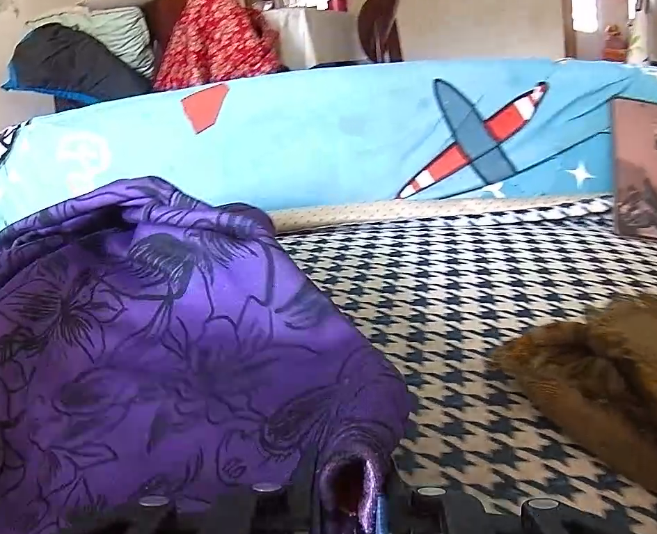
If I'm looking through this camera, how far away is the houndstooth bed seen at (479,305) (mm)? About 355 millimeters
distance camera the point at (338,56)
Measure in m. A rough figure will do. About 2.03 meters
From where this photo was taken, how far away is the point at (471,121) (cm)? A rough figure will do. About 53 centimeters
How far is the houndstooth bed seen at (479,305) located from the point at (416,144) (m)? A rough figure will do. About 0.24 meters
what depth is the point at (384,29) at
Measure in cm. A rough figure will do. About 201 centimeters
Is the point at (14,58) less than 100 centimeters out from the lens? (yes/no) No
